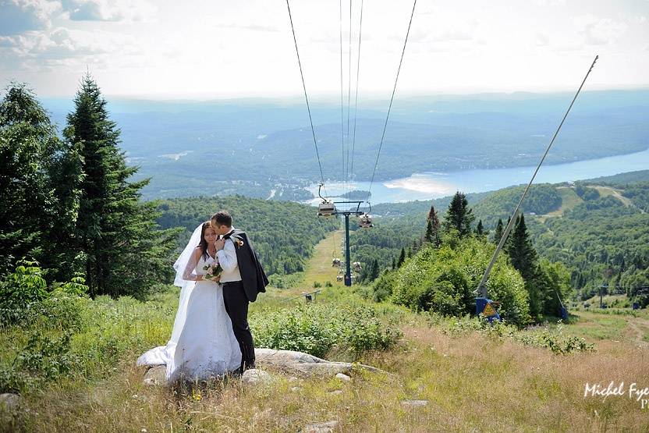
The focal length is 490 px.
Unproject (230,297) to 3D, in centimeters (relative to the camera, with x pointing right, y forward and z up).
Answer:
(-128, 672, -111)

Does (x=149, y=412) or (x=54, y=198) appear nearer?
(x=149, y=412)

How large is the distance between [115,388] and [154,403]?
834mm

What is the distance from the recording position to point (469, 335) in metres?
11.9

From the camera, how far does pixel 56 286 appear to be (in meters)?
13.2

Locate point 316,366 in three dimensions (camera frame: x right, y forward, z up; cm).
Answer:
(-12, 730, -222)

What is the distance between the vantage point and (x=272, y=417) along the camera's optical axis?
529 centimetres

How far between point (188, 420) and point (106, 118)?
24725 millimetres

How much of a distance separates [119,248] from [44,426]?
22336 mm

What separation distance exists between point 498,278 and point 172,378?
3176 centimetres

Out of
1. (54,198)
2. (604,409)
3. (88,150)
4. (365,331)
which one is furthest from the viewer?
(88,150)

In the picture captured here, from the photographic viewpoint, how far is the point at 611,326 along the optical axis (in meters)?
66.4

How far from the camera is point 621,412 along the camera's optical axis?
6289mm

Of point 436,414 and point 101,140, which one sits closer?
point 436,414

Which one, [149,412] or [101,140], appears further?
[101,140]

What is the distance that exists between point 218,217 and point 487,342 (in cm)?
716

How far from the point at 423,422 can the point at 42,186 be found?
20333mm

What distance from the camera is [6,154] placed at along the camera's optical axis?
63.7ft

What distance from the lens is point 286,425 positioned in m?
5.13

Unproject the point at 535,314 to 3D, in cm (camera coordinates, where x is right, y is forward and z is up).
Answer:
(2626, 6125, -1214)

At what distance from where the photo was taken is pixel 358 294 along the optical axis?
4922 cm

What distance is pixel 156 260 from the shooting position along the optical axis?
27141 millimetres

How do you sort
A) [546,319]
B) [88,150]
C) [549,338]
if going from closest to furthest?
[549,338] → [88,150] → [546,319]
